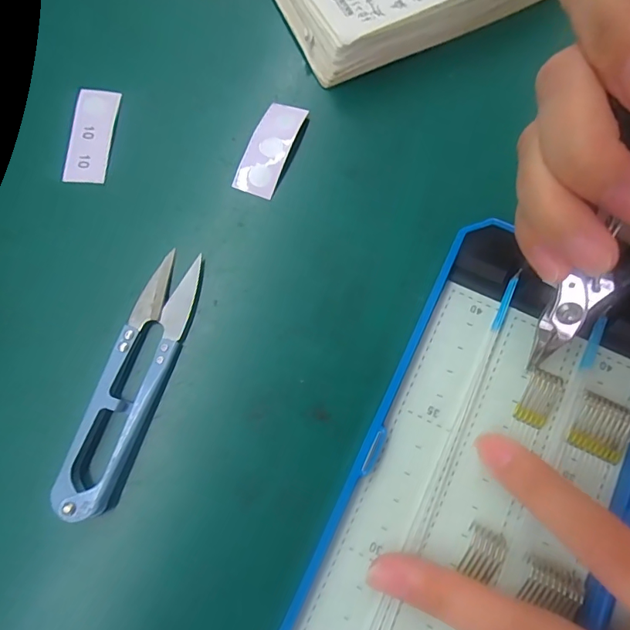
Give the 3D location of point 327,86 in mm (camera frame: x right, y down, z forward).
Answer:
(6, -105, 207)

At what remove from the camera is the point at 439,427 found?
0.164m

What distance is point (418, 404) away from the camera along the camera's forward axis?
167mm

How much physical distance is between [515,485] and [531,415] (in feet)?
0.110

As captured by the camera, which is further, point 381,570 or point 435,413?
point 435,413

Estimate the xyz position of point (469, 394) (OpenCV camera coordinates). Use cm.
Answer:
(5.7, 3.0, 16.7)

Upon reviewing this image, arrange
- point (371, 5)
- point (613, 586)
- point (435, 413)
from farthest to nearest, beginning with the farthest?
point (371, 5)
point (435, 413)
point (613, 586)

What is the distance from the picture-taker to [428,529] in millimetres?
155

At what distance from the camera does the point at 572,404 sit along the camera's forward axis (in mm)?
165

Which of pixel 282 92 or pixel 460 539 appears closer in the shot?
pixel 460 539

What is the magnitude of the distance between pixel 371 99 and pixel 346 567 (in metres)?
0.194

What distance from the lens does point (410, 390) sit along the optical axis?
0.168 meters

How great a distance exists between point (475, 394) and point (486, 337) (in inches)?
0.90

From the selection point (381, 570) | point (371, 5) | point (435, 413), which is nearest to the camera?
point (381, 570)

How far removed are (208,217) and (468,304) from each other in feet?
0.370

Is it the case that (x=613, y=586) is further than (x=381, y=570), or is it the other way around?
(x=381, y=570)

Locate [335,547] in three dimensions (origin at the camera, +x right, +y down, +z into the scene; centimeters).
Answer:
(0.7, 8.0, 15.5)

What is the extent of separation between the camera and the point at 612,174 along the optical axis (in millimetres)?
112

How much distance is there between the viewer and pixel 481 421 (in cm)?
16.5

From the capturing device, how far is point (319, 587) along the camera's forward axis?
0.498 feet

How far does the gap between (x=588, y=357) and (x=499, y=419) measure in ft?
0.138

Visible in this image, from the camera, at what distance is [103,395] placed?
0.546 feet

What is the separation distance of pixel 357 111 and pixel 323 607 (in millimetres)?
200
